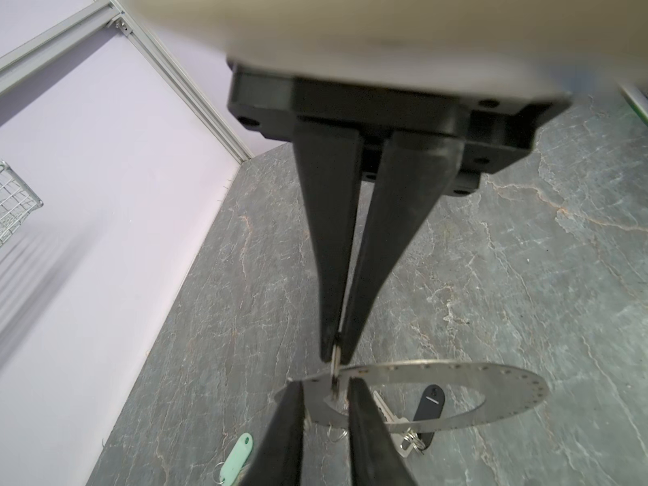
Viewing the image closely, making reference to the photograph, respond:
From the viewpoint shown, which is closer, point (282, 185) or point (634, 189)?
point (634, 189)

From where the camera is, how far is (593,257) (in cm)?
23.9

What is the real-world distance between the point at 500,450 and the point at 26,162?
2.285ft

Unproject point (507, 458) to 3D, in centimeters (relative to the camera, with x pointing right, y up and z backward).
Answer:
(13.1, -14.5, -19.9)

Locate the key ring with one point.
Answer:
(433, 401)

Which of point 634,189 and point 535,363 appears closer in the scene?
point 535,363

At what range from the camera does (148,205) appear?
577 mm

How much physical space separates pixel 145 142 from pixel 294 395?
0.689 meters

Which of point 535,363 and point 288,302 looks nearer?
point 535,363

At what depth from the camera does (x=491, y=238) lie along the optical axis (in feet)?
0.960

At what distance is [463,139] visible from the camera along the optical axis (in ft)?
0.240

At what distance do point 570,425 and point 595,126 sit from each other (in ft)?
0.958

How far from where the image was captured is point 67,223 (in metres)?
0.459

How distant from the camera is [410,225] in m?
0.080

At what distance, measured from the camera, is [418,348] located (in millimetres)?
269

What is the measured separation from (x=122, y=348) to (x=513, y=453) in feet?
1.931

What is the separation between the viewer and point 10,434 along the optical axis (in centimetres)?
37.2

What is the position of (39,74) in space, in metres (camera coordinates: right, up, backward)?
(-0.486, 0.268, -0.453)
